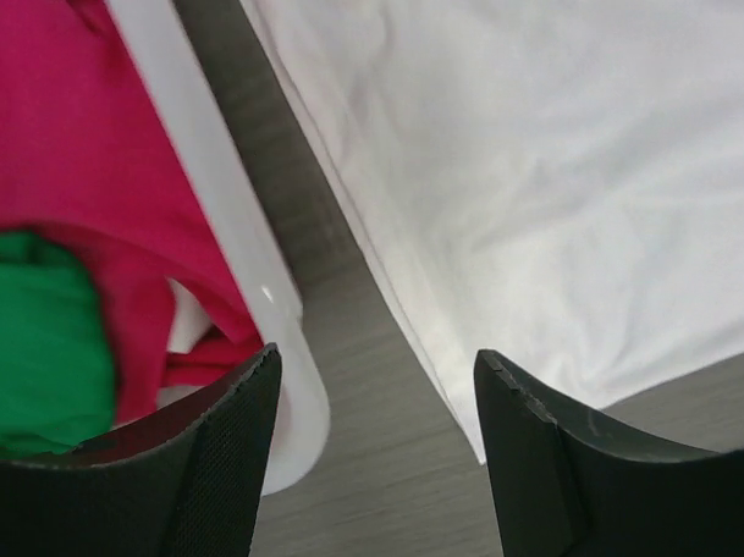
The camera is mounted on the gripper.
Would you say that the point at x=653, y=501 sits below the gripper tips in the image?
yes
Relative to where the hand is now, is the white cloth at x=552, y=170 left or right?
right
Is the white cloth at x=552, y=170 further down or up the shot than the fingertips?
up
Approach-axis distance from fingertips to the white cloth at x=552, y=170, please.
106 mm
